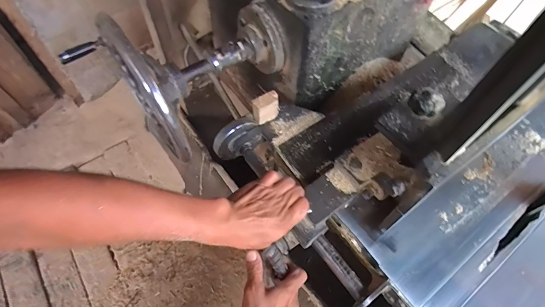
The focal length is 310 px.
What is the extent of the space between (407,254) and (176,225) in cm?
35.3

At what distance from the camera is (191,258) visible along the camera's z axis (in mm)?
1121

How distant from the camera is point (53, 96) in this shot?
1614 mm

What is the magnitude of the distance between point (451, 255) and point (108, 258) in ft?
3.976

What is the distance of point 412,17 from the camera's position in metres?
0.723

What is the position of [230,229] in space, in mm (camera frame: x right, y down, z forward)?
(-55, 99, 402)

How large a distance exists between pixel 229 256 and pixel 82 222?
2.775ft

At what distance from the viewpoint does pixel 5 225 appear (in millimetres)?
256

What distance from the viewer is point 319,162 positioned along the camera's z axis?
560 mm

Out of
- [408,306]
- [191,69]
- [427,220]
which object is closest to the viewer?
[408,306]

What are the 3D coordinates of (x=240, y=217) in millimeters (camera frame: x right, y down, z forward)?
(-44, 88, 424)

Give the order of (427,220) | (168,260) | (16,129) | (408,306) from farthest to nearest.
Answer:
(16,129)
(168,260)
(427,220)
(408,306)

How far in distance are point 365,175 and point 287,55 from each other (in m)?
0.282

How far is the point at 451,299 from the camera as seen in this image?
0.449 metres

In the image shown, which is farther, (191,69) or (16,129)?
(16,129)

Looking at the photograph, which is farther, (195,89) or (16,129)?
(16,129)

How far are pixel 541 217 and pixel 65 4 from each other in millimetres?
1611

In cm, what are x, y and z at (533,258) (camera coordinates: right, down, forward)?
(40.7, 16.3, 48.0)

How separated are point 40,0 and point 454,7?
2.336 metres

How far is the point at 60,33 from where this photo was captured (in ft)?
4.218

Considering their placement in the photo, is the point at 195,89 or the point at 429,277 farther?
the point at 195,89

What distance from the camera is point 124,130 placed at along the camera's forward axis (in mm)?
1522

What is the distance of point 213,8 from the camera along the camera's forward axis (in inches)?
33.29
